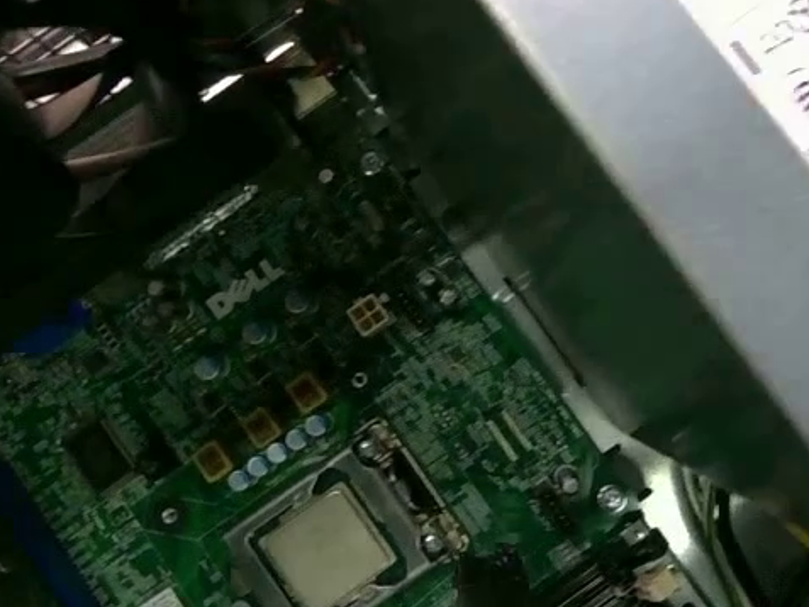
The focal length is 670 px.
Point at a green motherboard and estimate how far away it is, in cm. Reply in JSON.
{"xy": [295, 412], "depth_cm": 21.4}
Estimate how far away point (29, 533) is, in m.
0.21
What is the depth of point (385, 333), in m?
0.22
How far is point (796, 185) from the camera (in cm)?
7.6
